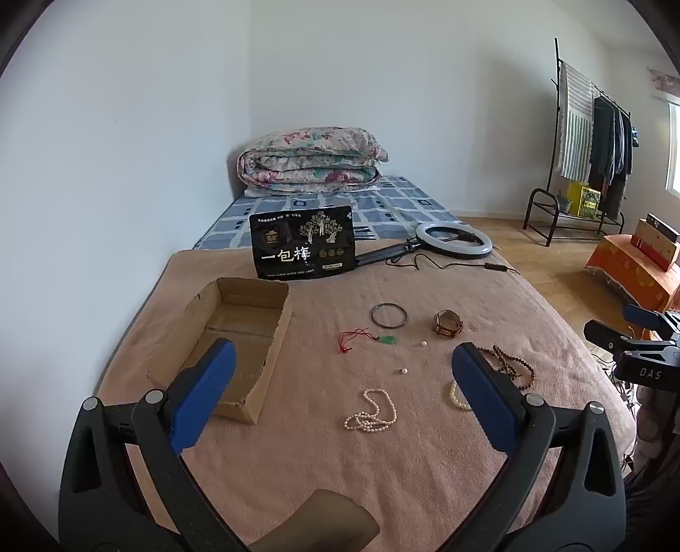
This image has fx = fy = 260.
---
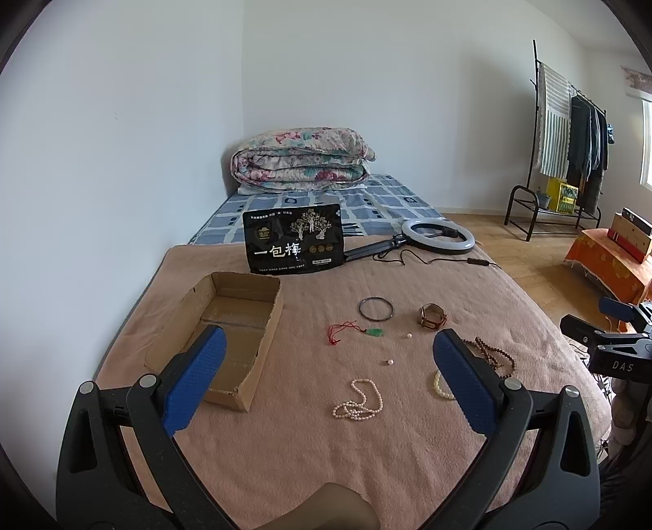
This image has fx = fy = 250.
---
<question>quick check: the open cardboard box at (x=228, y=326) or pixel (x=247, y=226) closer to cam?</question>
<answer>The open cardboard box at (x=228, y=326).</answer>
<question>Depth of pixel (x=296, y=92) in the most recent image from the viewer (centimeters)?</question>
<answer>142.1 centimeters.</answer>
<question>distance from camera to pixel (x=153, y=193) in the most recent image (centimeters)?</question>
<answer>57.3 centimeters.</answer>
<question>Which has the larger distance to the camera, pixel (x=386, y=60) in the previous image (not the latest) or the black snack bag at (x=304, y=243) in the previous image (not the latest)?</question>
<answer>Pixel (x=386, y=60) in the previous image (not the latest).</answer>
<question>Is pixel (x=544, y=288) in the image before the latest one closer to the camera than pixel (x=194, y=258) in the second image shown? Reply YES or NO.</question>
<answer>NO.</answer>
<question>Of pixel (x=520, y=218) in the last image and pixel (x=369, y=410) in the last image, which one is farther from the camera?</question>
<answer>Pixel (x=520, y=218) in the last image.</answer>
